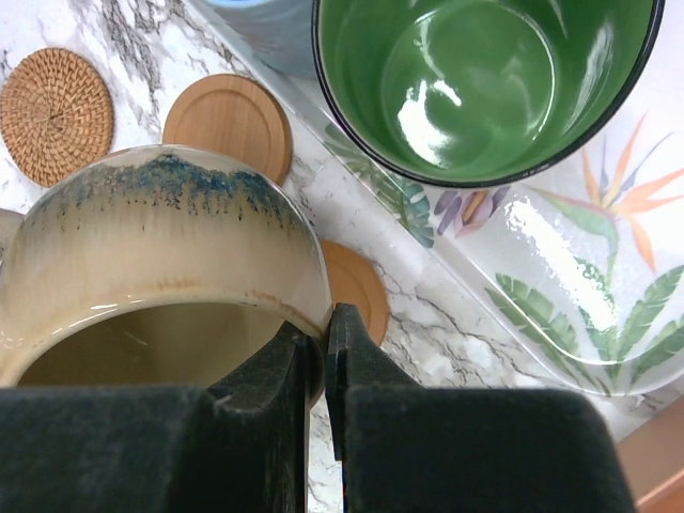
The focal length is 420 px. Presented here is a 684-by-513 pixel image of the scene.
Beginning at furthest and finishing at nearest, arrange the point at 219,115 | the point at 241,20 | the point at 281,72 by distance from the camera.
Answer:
the point at 219,115 > the point at 281,72 > the point at 241,20

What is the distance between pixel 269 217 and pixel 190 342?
81mm

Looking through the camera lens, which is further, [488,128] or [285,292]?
[488,128]

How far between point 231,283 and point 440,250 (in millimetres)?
171

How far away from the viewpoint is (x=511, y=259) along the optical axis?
23.7 cm

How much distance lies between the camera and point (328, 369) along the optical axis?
0.088 m

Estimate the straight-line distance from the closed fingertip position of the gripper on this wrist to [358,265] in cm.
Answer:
11.2

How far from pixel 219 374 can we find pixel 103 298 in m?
0.085

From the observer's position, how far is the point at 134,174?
0.356 ft

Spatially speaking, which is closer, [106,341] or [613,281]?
[106,341]

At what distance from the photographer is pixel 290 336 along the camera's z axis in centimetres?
10.8

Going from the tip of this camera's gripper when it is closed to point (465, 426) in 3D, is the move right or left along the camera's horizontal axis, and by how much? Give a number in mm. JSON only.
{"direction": "right", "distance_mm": 16}

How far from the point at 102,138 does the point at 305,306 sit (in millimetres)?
261

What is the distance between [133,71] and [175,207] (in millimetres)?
240

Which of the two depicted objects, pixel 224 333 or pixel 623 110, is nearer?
pixel 224 333

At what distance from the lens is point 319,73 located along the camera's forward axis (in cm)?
13.9

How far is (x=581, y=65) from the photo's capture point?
0.176 meters

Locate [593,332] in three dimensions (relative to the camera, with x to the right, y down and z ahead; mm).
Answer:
(139, 42, 233)

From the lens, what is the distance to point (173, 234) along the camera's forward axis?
0.099 metres

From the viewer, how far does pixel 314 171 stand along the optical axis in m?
0.264

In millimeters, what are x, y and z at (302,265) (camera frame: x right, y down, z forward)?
(-11, 2, 118)

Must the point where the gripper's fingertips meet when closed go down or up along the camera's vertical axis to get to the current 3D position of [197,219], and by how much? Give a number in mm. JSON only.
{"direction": "up", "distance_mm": 28}

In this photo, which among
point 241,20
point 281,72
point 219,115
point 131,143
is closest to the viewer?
point 241,20

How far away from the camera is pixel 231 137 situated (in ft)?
0.879

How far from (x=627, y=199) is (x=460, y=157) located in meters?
0.090

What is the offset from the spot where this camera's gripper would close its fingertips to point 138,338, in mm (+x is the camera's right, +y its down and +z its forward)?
(-73, 13, 14)

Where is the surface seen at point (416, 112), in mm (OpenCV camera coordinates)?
(39, -80, 230)
